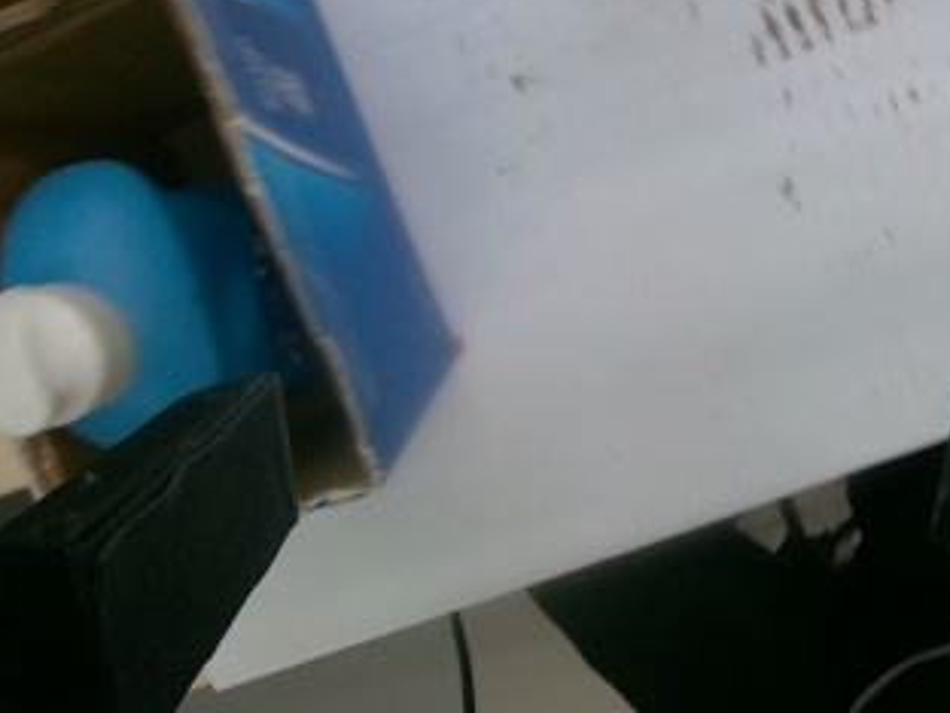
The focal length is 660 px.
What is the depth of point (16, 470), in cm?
37.2
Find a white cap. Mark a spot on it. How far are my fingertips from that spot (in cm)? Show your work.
Where the fingertips would meet: at (605, 385), depth ~ 11.2 cm
White cap: at (44, 354), depth ~ 14.5 cm
Forward = object depth - fingertip depth = 14.5 - 11.2 = 3.3 cm
Right of the fingertips ~ -12.1 cm
Down from the fingertips ~ -0.5 cm
Total distance = sqrt(forward**2 + right**2 + down**2) = sqrt(3.3**2 + (-12.1)**2 + (-0.5)**2) = 12.6 cm
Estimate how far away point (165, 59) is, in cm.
22.7
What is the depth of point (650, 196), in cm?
33.6
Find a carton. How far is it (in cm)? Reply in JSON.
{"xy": [342, 257], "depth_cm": 22.6}
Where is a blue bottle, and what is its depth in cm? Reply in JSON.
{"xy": [129, 287], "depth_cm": 16.7}
